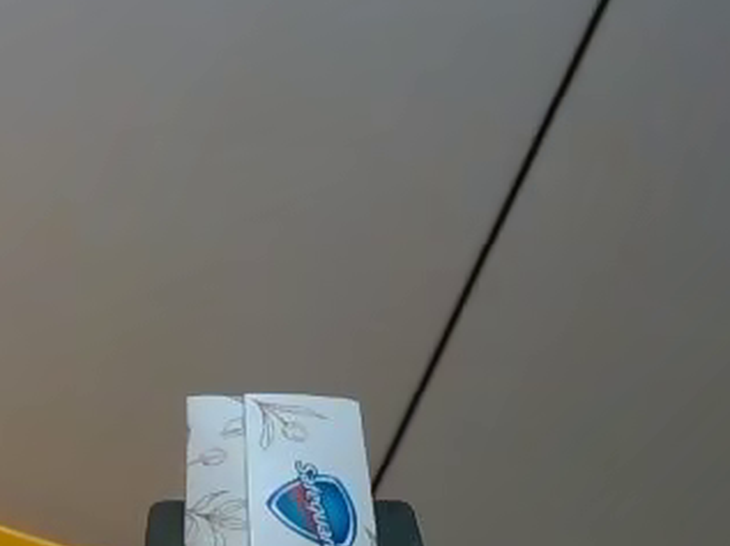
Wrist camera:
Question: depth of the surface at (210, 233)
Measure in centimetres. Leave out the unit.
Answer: 37.0

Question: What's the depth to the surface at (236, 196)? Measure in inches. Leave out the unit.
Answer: 14.5

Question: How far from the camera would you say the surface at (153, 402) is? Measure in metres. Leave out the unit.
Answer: 0.385

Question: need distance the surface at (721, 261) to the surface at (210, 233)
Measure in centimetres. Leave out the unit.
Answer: 21.4

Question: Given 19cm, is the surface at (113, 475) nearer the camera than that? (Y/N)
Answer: N

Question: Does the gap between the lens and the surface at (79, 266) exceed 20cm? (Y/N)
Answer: Y

